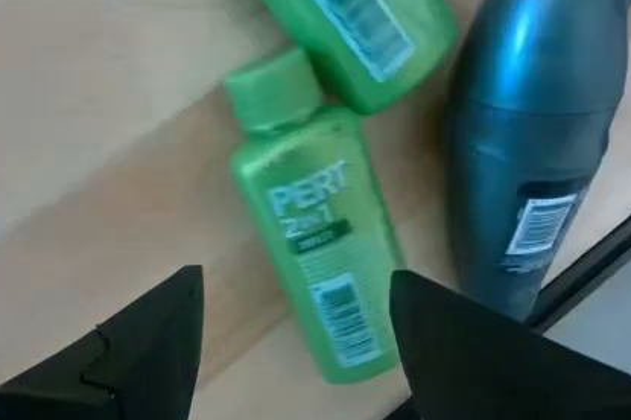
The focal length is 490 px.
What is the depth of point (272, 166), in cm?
12.6
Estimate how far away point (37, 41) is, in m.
0.122
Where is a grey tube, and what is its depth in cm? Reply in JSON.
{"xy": [531, 124], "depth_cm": 13.1}
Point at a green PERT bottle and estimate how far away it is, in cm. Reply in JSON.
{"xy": [310, 250], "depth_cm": 13.3}
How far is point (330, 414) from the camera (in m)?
0.185
